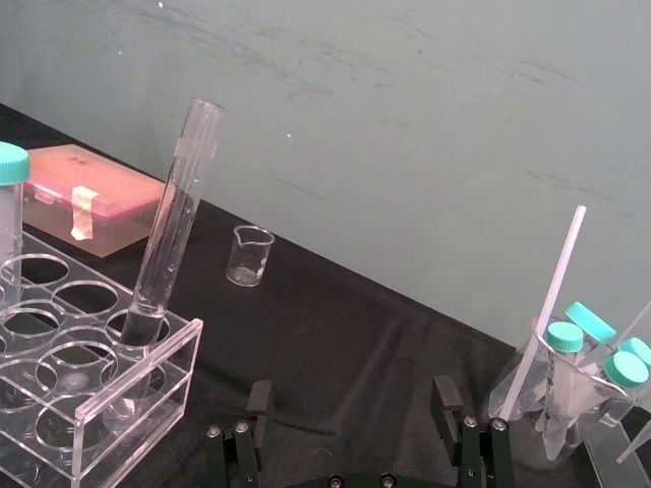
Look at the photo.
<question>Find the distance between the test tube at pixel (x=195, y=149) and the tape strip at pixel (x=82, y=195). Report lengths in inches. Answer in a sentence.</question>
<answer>Going straight from the test tube at pixel (x=195, y=149) to the tape strip at pixel (x=82, y=195) covers 8.3 inches.</answer>
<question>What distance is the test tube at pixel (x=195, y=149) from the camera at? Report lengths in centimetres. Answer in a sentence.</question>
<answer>Looking through the camera, the test tube at pixel (x=195, y=149) is about 18.5 centimetres away.</answer>
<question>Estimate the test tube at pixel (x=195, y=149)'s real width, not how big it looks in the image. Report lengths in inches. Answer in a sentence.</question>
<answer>The width across the test tube at pixel (x=195, y=149) works out to 0.6 inches.</answer>
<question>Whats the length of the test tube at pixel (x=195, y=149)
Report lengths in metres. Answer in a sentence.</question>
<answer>Physically, the test tube at pixel (x=195, y=149) is about 0.120 metres in length.</answer>
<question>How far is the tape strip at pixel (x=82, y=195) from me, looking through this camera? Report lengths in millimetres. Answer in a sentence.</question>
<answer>Looking through the camera, the tape strip at pixel (x=82, y=195) is about 336 millimetres away.</answer>
